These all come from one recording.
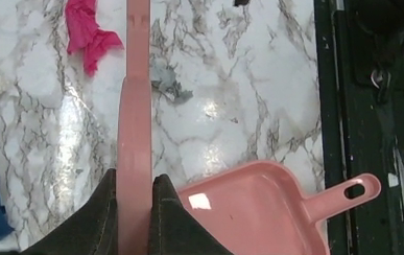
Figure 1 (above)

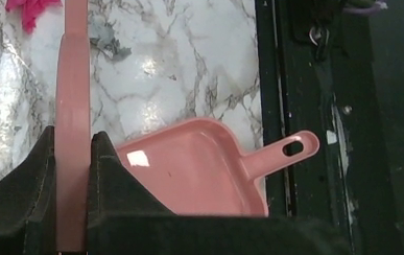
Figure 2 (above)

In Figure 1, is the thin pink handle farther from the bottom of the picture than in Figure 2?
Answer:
no
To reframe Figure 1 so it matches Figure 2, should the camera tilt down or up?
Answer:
down
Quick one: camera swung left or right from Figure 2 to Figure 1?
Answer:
left
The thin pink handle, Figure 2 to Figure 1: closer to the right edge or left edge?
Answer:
right edge
